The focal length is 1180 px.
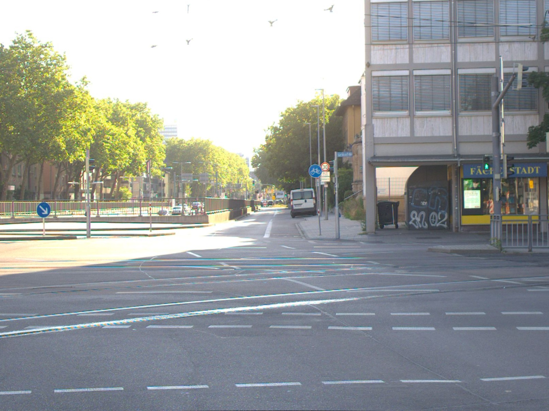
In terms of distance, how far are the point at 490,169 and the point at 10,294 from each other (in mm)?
31629

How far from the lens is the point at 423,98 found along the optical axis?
4944 centimetres

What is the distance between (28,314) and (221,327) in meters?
3.16

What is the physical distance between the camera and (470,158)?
156 ft

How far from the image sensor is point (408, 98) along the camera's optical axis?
162ft

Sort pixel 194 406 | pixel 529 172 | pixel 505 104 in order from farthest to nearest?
pixel 529 172 > pixel 505 104 > pixel 194 406

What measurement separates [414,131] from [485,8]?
19.3ft

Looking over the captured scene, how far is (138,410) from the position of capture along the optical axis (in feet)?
27.7

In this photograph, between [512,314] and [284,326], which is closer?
[284,326]

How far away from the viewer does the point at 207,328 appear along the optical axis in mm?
13626

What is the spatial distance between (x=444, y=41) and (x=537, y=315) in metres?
35.8

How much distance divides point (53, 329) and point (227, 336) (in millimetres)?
2170

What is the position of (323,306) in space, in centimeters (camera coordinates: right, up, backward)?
(66, -137, -1601)

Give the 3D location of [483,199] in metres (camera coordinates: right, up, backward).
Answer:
(8.75, 0.27, -49.28)

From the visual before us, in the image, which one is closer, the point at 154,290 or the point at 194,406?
the point at 194,406

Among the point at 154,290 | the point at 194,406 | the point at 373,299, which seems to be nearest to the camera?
the point at 194,406

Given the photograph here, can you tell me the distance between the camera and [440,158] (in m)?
47.6

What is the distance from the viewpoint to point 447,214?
52606 millimetres

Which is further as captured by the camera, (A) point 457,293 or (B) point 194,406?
(A) point 457,293

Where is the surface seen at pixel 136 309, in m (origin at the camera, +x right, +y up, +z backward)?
(-1.90, -1.43, -16.25)

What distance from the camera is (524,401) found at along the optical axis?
897cm

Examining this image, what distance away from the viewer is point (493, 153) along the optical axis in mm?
49267

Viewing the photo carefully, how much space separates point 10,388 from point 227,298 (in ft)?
28.4
